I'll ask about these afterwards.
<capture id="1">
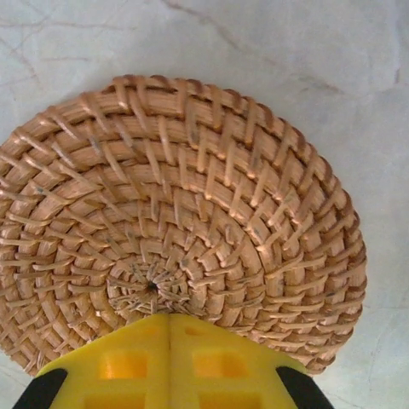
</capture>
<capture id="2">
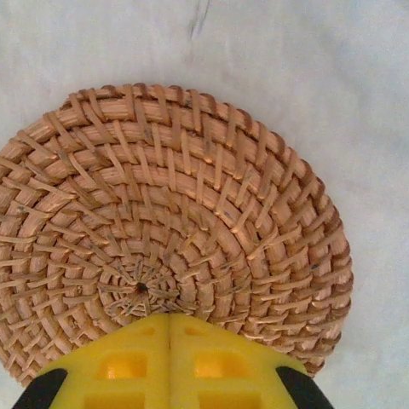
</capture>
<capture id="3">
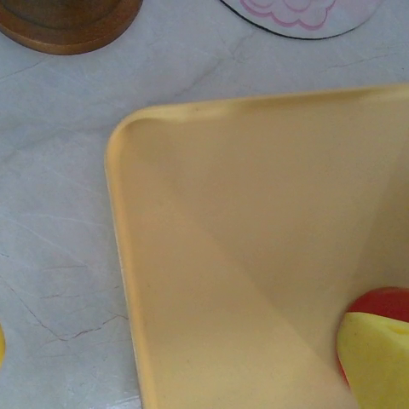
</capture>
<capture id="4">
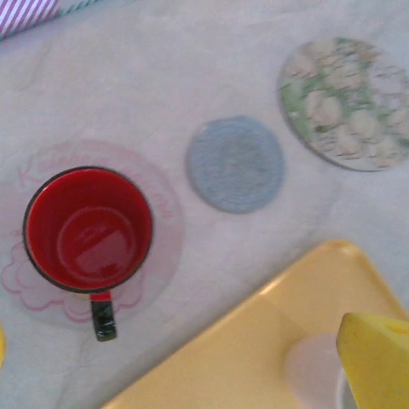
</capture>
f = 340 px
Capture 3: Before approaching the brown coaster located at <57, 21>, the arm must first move 6.8 cm to the left and 8.5 cm up.
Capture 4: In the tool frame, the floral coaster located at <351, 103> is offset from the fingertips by 21.8 cm to the right, 0.9 cm up and 33.7 cm forward.
